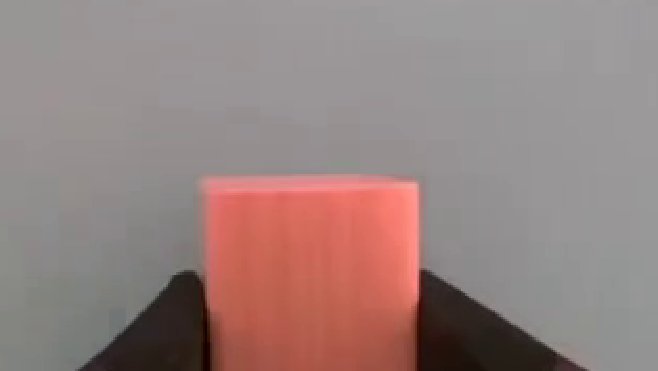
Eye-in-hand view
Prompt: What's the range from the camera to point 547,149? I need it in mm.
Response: Maybe 162 mm.

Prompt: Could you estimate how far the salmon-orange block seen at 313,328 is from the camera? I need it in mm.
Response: 92 mm, roughly.

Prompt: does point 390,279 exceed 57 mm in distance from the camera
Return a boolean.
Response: True

